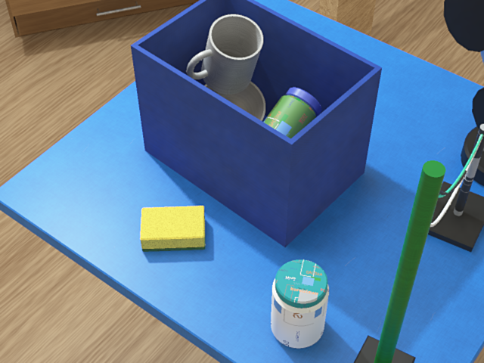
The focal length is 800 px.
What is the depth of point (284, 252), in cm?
117.5
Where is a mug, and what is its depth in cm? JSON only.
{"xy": [234, 44], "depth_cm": 124.7}
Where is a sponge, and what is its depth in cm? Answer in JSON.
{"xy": [172, 228], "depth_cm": 116.6}
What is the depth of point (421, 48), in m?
2.811
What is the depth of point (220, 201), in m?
1.236
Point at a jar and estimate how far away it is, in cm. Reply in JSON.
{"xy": [299, 303], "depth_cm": 98.8}
